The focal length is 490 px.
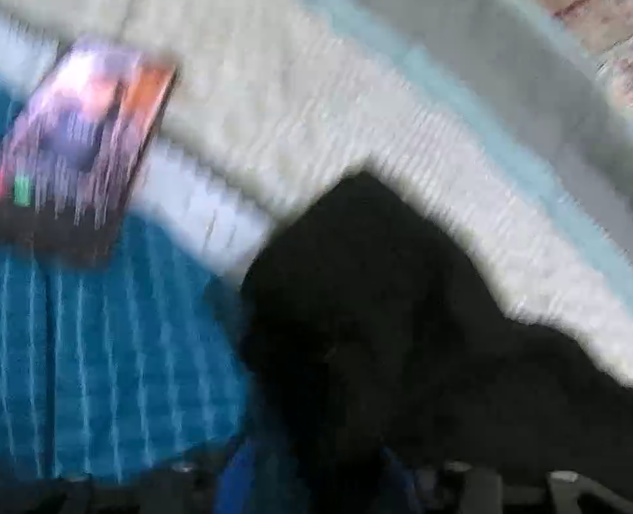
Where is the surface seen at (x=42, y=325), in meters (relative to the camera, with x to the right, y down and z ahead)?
(-0.114, 0.025, 0.180)

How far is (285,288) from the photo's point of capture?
0.691 ft

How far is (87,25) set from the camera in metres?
0.288

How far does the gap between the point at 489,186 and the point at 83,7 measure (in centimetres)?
37.4

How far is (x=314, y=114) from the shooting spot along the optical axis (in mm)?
343

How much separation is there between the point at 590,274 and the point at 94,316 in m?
0.481

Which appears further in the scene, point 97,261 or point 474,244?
point 474,244

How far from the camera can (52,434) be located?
159mm

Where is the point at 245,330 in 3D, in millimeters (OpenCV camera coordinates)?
(-32, 33, 218)

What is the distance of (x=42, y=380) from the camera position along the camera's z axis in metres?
0.168

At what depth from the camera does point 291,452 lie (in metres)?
0.195

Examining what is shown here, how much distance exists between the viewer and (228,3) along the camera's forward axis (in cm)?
38.8

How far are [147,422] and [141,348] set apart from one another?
0.106ft

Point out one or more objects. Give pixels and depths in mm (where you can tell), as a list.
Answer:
- black fabric pants (412, 339)
- lit screen (72, 149): 226 mm

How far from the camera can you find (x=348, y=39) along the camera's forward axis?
0.446 m

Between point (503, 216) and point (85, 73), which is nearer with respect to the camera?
point (85, 73)

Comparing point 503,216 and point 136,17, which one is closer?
point 136,17

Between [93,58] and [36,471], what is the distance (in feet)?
0.785
